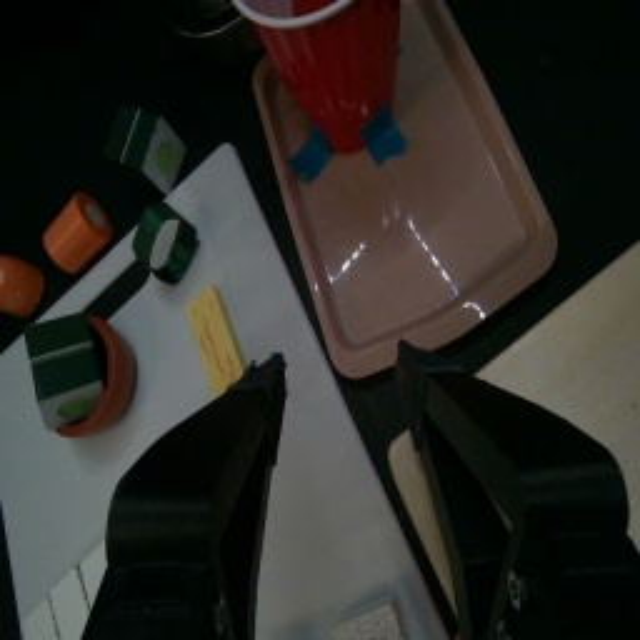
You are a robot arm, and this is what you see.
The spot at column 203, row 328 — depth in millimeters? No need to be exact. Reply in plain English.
It's roughly 284 millimetres from the lens.
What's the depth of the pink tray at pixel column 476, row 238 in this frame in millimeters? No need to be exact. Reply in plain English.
249 millimetres.
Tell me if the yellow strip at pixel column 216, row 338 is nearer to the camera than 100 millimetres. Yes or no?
No
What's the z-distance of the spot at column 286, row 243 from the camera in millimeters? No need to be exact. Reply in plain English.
That's 292 millimetres.
